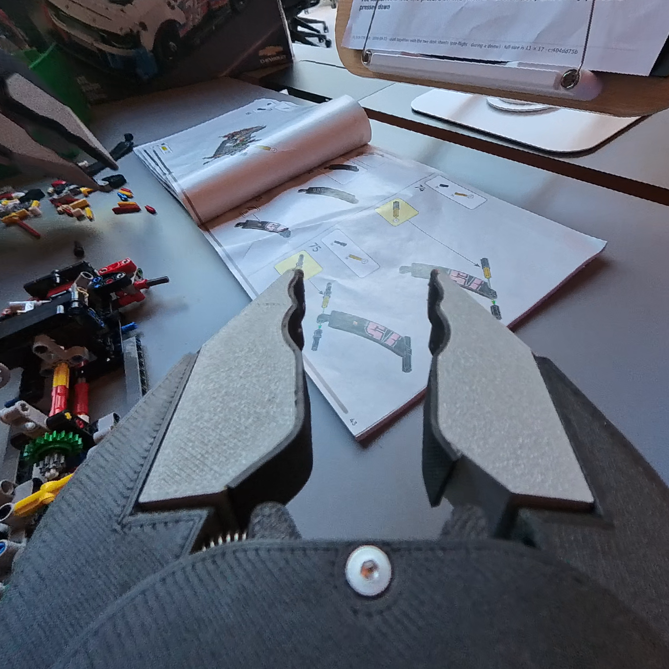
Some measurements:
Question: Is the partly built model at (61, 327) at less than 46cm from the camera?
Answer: yes

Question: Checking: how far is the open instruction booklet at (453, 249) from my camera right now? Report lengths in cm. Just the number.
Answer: 25.3

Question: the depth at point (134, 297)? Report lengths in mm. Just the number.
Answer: 293

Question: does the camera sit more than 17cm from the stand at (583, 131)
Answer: yes

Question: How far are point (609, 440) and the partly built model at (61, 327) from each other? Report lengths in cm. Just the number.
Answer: 26.5

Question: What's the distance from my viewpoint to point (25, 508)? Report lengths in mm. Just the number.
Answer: 180

